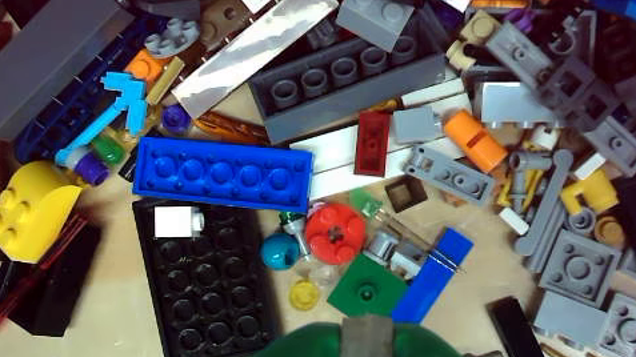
(1) Suppose I mirror this picture across its vertical axis. Would the blue brick seen at [176, 168] then appear on the left or right?
Options: right | left
Solution: right
(2) Nudging the black studded plate seen at [210, 285] so it sits nearer the image's vertical centre line means moving it which way, right or left?
Options: left | right
Solution: right
